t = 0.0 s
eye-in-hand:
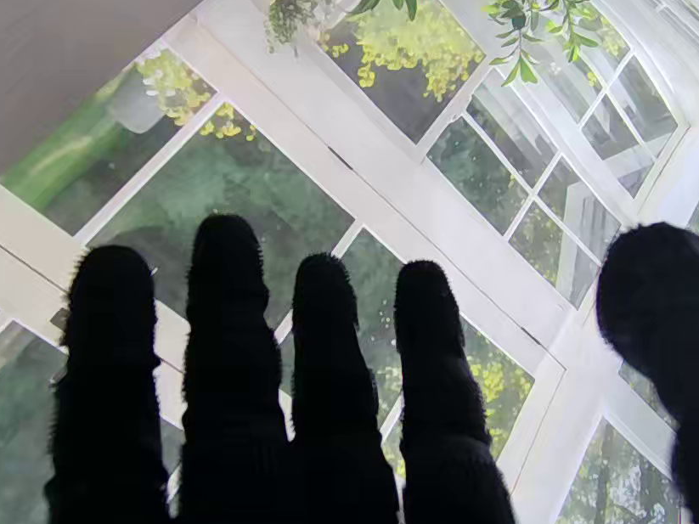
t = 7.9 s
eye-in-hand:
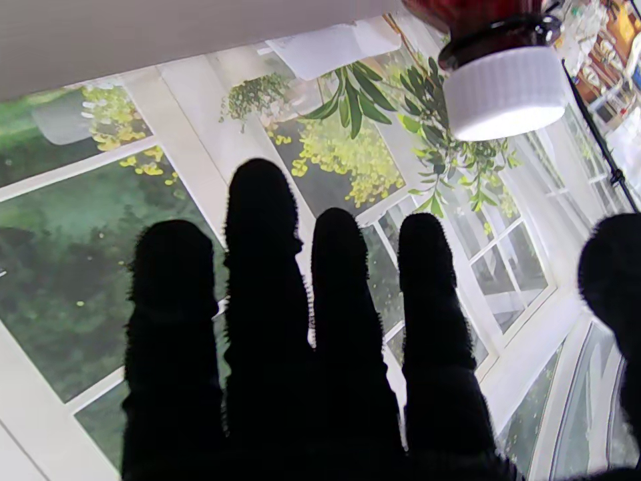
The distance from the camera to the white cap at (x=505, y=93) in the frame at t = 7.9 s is 9.3 centimeters.
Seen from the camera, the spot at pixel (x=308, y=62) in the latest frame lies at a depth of 56.2 centimeters.
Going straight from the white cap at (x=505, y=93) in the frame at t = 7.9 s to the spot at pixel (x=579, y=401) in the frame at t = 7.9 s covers 102.2 centimeters.
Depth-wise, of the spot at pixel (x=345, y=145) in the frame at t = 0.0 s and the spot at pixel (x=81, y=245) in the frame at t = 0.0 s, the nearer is the spot at pixel (x=81, y=245) in the frame at t = 0.0 s.
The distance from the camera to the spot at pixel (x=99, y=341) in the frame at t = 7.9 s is 37.9 centimeters.
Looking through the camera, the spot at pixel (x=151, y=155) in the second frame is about 43.3 centimeters away.
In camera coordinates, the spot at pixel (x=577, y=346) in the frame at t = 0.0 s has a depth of 71.1 centimeters.
